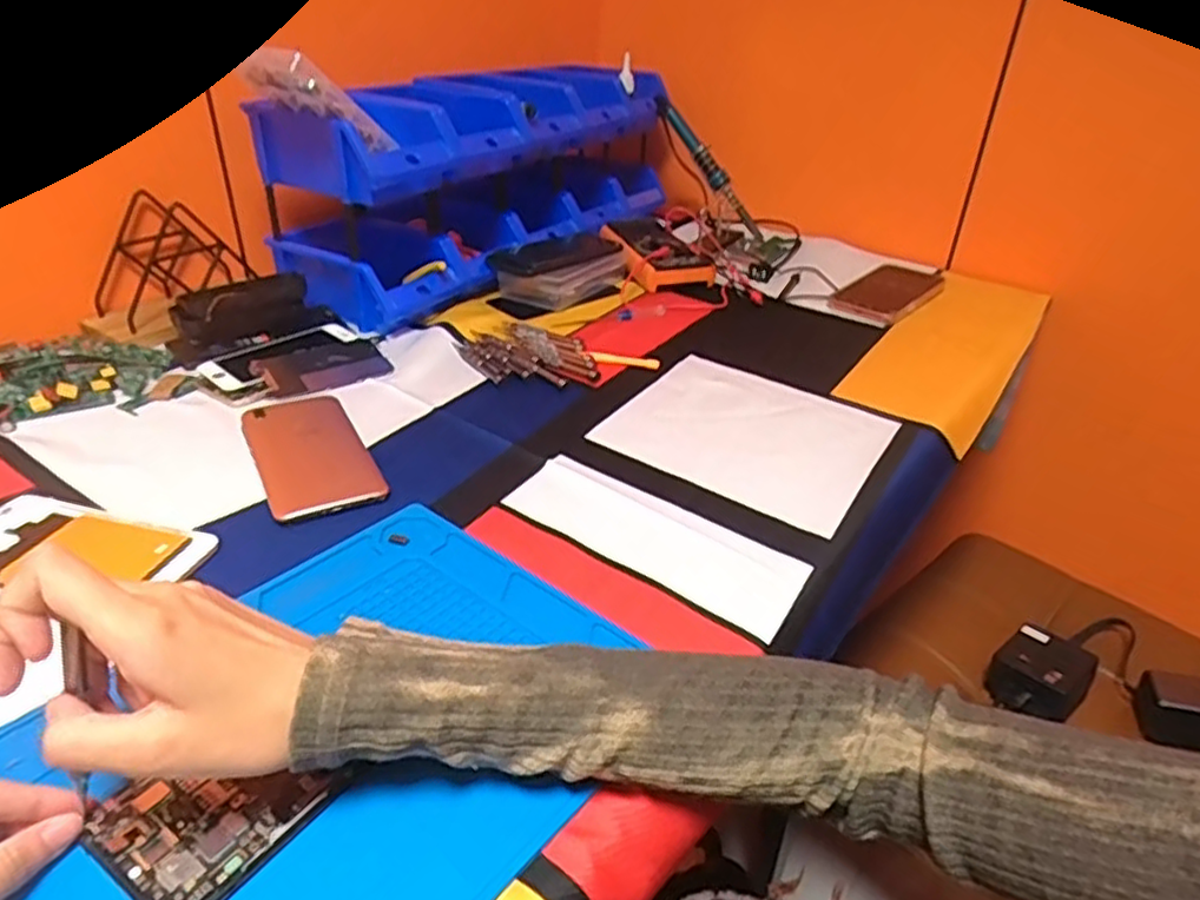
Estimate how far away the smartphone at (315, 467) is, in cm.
55.9
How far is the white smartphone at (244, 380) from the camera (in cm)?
69.0
